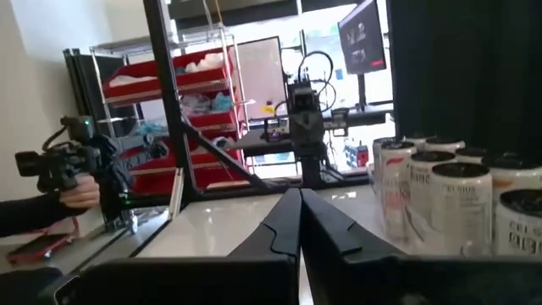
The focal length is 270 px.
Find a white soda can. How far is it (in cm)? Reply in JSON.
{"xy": [424, 160], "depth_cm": 33.6}
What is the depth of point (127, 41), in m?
2.628
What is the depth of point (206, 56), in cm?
264.0
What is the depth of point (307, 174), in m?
0.769
